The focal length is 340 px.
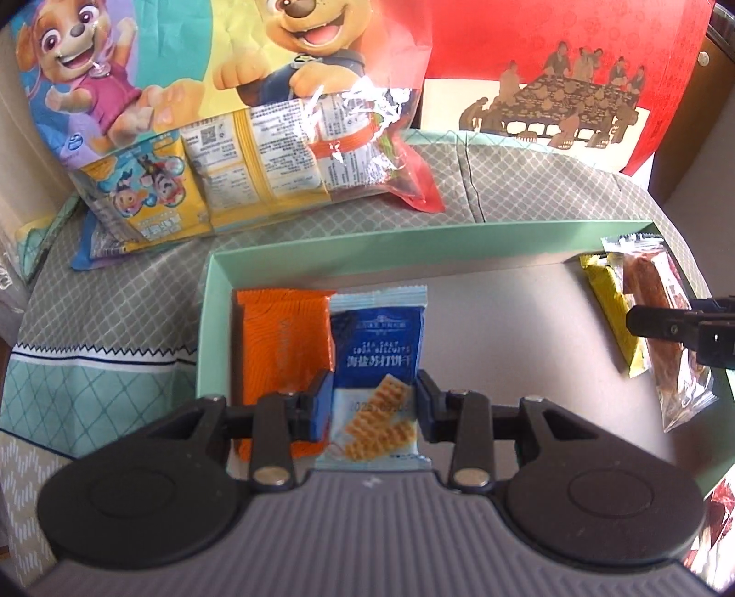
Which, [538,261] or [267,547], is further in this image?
[538,261]

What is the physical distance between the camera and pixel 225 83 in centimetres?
19.3

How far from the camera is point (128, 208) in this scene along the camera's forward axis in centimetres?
23.1

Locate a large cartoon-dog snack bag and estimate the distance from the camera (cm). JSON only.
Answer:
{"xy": [220, 114], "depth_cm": 20.2}

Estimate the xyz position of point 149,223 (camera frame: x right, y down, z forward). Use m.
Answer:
(-0.189, -0.061, 0.245)

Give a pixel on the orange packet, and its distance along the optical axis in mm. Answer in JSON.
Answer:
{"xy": [285, 353], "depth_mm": 205}

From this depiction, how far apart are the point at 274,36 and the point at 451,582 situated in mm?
285

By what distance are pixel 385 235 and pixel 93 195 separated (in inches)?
10.12

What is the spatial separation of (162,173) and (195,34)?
11.3 cm

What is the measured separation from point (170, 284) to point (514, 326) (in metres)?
0.276

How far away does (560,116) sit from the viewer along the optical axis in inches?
13.04

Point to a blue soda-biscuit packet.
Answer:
[377,363]

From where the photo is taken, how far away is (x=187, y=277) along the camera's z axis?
253mm

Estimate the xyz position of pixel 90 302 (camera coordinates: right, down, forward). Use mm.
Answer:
(-260, 7, 239)

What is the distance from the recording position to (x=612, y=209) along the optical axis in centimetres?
32.3

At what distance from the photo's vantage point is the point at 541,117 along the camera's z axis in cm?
33.2

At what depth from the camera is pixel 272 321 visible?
0.216 m

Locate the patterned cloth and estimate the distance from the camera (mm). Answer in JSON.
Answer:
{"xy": [100, 331], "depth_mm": 223}

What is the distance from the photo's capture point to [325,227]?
28.2 centimetres

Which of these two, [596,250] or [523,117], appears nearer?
[596,250]

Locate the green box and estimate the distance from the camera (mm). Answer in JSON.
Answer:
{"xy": [367, 250], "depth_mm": 224}

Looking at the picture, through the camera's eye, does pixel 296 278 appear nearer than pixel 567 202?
Yes

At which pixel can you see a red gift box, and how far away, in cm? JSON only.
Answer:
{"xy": [574, 68], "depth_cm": 27.2}
